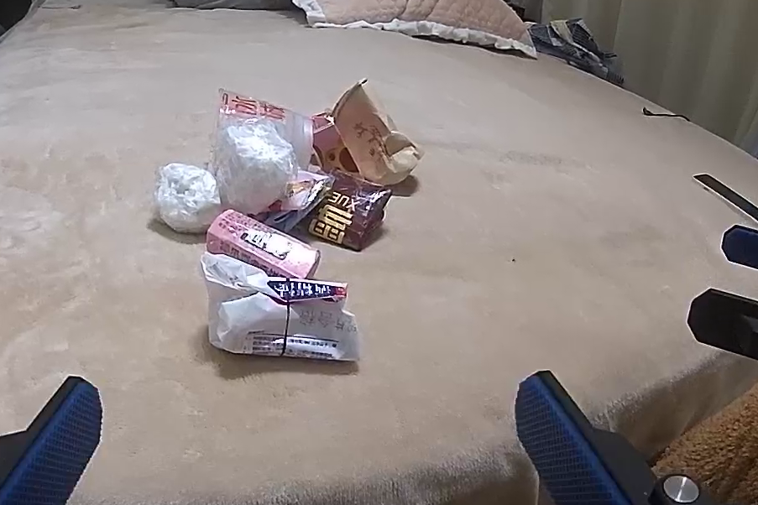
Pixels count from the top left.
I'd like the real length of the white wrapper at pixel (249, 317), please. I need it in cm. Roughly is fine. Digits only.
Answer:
7
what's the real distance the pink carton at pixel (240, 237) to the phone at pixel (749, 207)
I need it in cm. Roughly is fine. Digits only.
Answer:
73
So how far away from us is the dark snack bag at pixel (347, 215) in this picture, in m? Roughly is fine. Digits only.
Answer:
0.35
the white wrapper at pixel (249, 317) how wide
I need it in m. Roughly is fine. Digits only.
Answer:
0.04
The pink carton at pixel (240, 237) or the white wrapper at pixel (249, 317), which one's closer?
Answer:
white wrapper
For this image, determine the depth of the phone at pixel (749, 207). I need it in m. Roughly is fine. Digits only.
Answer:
0.56
